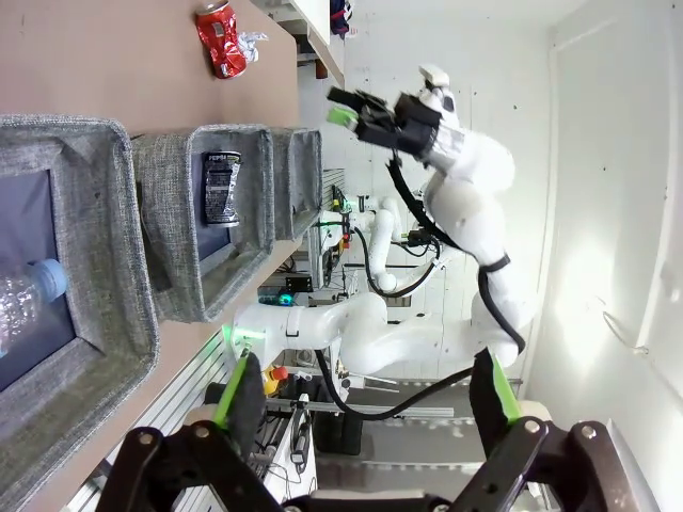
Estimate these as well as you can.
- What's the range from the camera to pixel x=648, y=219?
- 1.71 meters
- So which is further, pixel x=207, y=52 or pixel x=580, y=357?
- pixel x=580, y=357
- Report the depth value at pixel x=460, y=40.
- 2.82 meters
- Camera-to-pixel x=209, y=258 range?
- 0.57 meters
